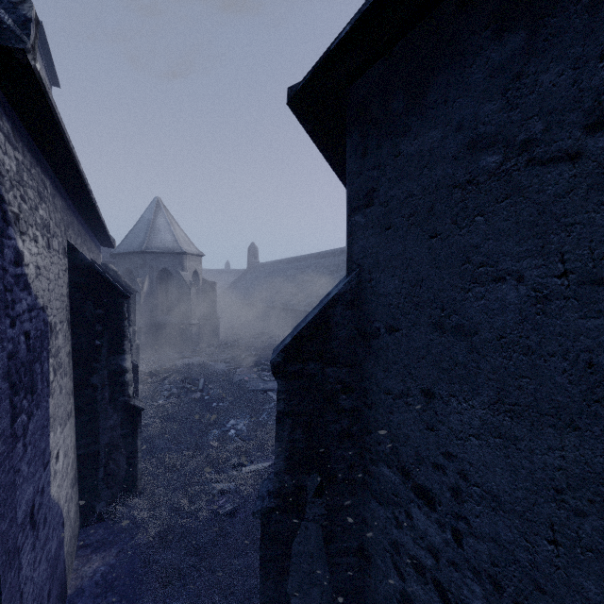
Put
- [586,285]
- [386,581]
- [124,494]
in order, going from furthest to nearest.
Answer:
1. [124,494]
2. [386,581]
3. [586,285]

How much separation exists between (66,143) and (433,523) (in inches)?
241

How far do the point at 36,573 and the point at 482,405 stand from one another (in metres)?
5.13

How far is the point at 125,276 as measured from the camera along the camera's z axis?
22.2 m

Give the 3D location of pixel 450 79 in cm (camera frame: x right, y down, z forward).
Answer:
(125, -187, 255)

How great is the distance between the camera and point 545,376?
6.65 ft

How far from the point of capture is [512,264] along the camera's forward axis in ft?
7.15

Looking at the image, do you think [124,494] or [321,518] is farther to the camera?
[124,494]

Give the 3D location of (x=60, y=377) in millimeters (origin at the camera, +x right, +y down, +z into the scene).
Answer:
(-4002, 1245, 5012)

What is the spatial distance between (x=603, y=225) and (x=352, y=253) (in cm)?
229

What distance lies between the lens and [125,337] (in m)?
6.51

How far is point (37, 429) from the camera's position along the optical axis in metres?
3.68

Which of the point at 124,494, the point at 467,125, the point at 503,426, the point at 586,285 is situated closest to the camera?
the point at 586,285

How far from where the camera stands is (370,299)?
137 inches

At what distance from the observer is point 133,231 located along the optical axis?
22.8 metres

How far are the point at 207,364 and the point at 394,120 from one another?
56.7ft

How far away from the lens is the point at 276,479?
3.65 meters

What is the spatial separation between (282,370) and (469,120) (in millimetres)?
2968

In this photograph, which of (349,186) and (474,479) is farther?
(349,186)

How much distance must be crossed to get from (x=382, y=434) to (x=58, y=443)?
16.2 feet

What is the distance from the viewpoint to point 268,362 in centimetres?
1808

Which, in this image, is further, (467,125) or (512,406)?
(467,125)

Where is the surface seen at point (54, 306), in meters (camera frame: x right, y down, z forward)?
(-3.90, 0.07, 4.75)
